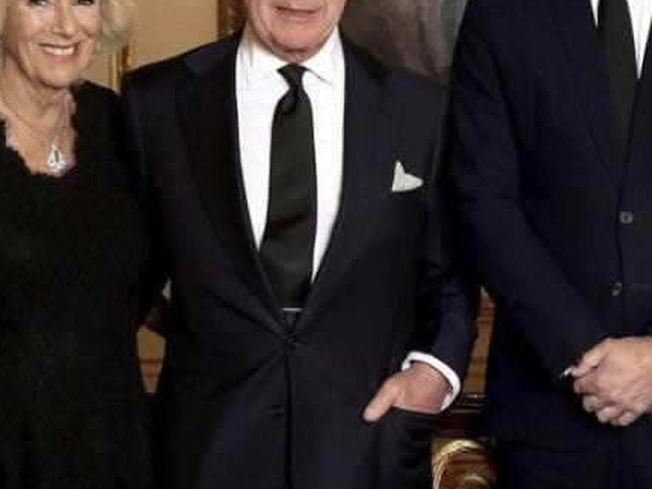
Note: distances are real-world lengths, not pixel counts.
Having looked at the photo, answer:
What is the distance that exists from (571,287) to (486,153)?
11.2 inches

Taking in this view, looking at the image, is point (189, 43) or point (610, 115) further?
point (189, 43)

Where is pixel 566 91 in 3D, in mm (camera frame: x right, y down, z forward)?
(420, -267, 2797)

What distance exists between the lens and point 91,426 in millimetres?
2725

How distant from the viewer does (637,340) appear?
267 centimetres

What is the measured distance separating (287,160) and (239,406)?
0.43 m

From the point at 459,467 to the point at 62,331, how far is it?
8.04 ft

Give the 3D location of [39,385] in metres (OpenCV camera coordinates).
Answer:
(-0.47, 0.23, 2.69)

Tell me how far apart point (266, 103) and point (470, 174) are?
1.23 ft

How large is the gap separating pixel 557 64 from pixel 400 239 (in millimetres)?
414

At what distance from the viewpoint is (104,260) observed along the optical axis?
2.78m

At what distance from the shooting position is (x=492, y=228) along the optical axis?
275 centimetres

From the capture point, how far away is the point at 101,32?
291 centimetres

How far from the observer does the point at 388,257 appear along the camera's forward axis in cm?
277

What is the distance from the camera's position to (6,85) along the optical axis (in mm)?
2848

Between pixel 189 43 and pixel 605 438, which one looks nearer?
pixel 605 438

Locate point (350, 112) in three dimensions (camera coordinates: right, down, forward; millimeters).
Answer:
(44, -228, 2799)

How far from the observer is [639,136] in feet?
9.01

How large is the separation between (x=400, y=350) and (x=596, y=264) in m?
0.37

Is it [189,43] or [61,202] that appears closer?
[61,202]

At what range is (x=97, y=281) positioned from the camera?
9.05 feet
